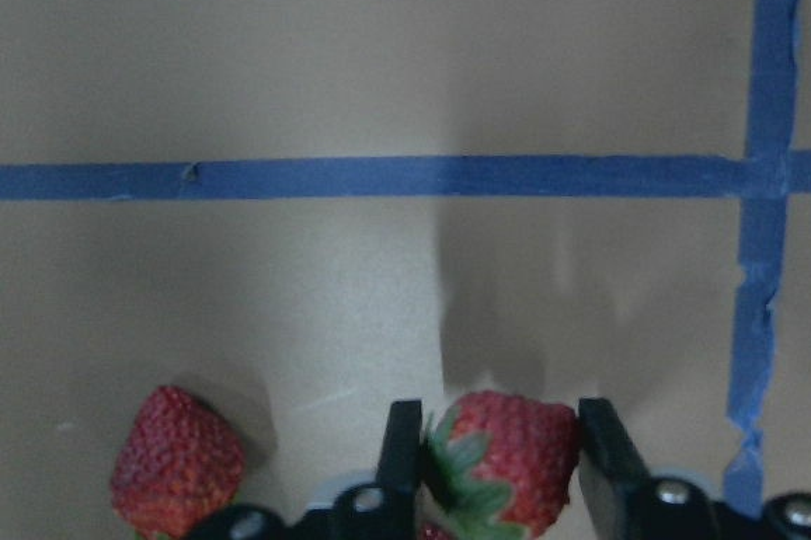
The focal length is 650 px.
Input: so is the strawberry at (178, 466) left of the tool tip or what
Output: yes
